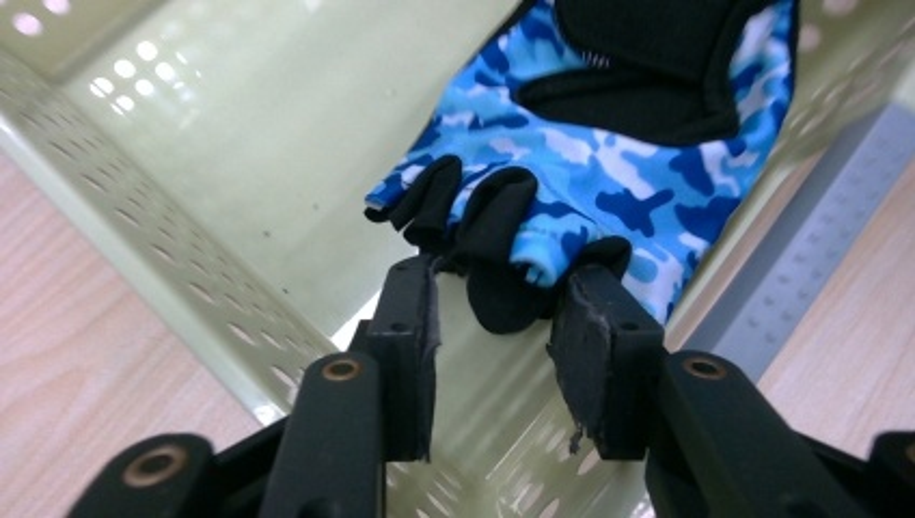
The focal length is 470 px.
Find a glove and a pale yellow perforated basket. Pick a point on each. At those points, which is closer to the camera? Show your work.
Glove: at (585, 156), depth ≈ 13.7 cm
Pale yellow perforated basket: at (210, 119), depth ≈ 20.9 cm
Compare the depths: 13.7 < 20.9
Closer: glove
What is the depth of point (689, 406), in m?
0.06
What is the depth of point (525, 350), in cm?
17.5
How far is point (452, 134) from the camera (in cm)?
14.7
